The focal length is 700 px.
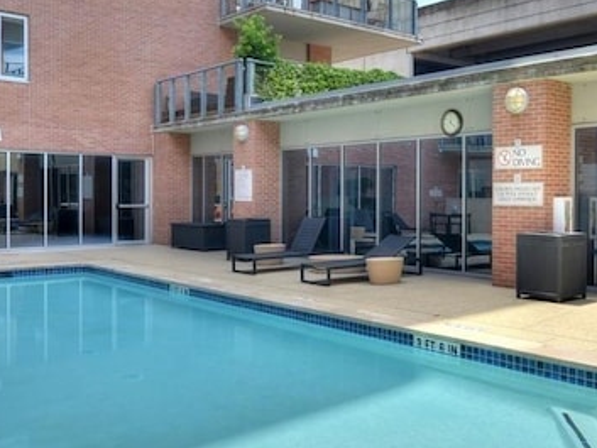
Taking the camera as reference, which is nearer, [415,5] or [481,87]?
[481,87]

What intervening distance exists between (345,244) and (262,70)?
14.3 feet

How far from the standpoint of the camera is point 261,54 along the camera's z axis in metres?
14.9

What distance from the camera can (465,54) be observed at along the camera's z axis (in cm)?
2353

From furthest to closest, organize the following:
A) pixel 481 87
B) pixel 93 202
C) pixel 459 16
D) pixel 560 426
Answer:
pixel 459 16 → pixel 93 202 → pixel 481 87 → pixel 560 426

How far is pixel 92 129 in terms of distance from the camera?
53.9ft

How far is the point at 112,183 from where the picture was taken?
55.7 ft

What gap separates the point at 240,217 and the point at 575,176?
23.7ft

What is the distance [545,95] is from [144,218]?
11.3 meters

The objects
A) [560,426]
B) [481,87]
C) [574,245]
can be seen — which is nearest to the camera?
[560,426]

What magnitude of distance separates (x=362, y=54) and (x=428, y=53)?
483 centimetres

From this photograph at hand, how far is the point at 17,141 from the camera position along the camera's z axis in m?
15.4

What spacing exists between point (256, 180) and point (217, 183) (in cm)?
318

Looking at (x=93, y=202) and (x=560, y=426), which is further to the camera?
(x=93, y=202)

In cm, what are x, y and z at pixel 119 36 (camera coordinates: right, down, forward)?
(-416, -440, 1674)

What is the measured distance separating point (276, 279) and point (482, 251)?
306 centimetres

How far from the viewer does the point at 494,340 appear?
5862 mm

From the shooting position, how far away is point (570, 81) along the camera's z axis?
8.61 metres

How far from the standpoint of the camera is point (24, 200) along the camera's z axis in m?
15.8

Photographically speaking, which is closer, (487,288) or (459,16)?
(487,288)

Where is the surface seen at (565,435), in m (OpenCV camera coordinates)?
(1.70, 1.35, 4.39)

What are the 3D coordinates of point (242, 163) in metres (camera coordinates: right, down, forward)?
(-1.10, -1.22, 14.15)

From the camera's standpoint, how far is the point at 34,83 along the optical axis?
15.6 meters
